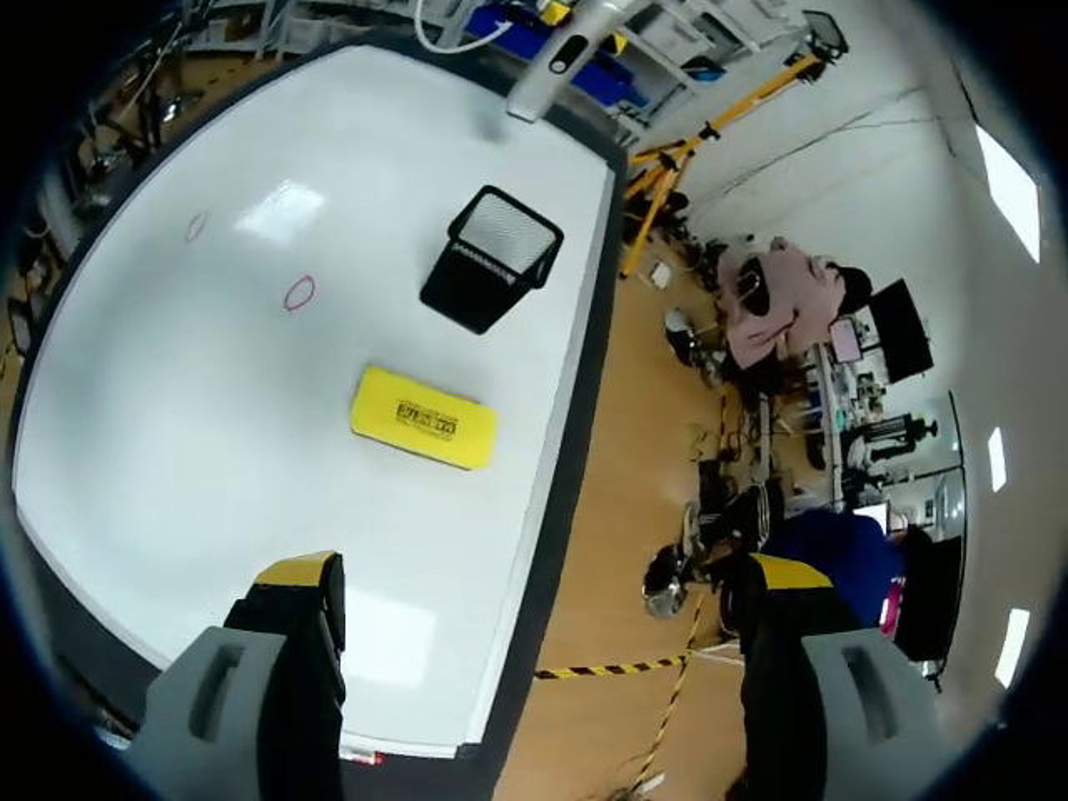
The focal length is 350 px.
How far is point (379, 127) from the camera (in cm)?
30.0
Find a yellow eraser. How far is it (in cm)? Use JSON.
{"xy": [418, 418], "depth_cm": 24.5}
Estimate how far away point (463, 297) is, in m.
0.292
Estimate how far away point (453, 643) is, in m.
0.237
